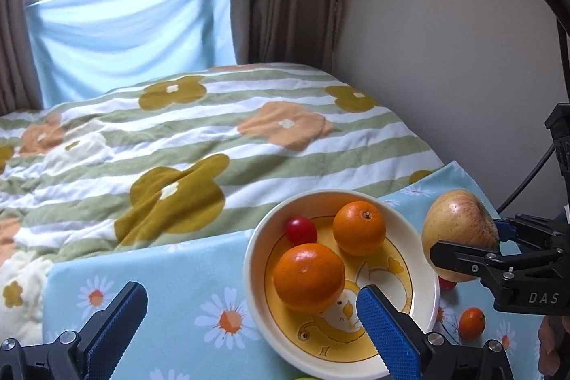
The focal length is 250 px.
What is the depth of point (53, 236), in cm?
47.5
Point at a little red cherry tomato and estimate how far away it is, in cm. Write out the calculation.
Pixel: (300, 229)
Opposite edges: (284, 233), (315, 228)
Apparent span = sqrt((315 - 284)^2 + (233 - 228)^2) = 31 px
Actual span ≈ 3.3 cm
Depth = focal length * actual span / apparent span = 250 * 3.3 / 31 = 26.6 cm
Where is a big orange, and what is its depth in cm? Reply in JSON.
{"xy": [309, 278], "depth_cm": 18.5}
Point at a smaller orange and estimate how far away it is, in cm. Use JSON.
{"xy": [359, 228], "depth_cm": 22.5}
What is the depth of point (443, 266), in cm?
13.2
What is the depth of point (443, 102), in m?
0.675
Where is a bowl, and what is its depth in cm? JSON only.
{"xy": [259, 273], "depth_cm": 22.4}
